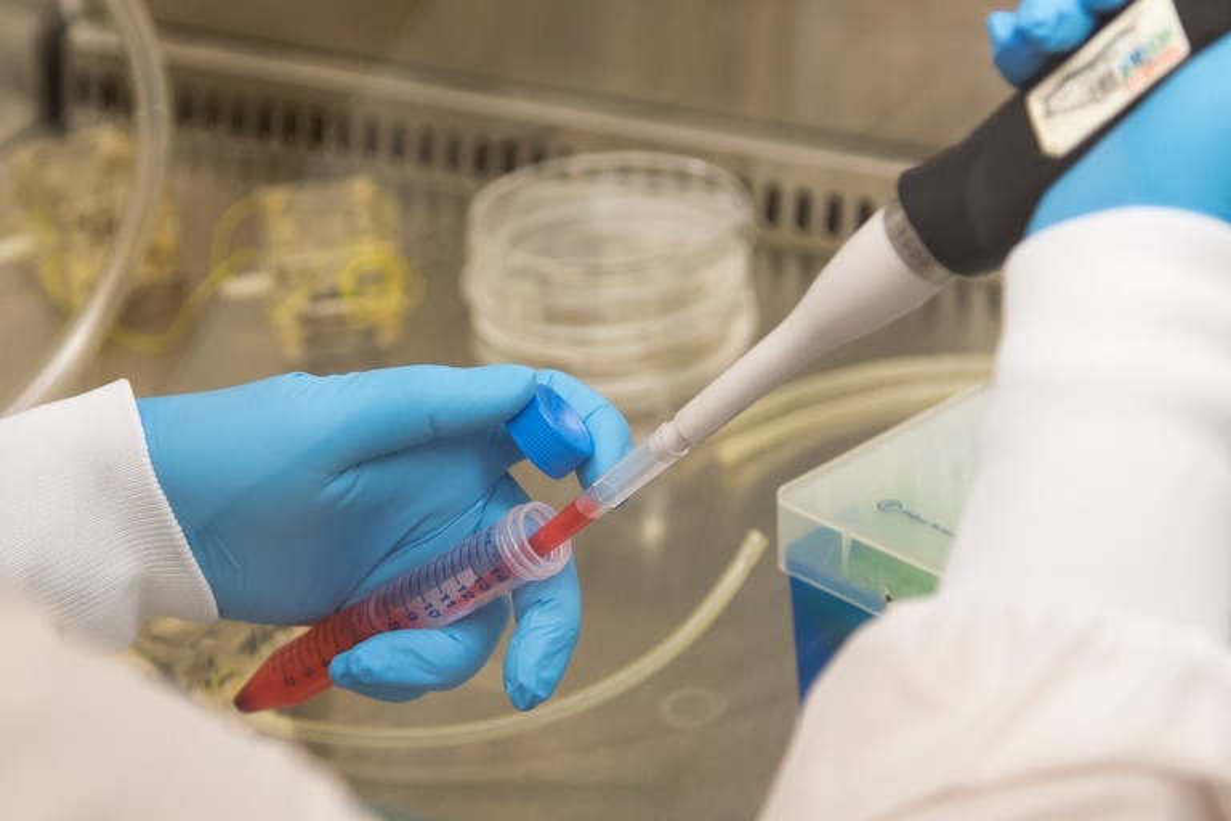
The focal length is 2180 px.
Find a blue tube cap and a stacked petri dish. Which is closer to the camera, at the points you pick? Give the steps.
Blue tube cap: pixel (552, 433), depth ≈ 54.1 cm
Stacked petri dish: pixel (613, 271), depth ≈ 75.6 cm
Comparison: 54.1 < 75.6
Answer: blue tube cap
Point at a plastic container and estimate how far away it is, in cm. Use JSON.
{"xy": [874, 525], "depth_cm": 55.0}
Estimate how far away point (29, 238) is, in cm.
83.1
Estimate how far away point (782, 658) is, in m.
0.585
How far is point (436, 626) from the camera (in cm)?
54.8
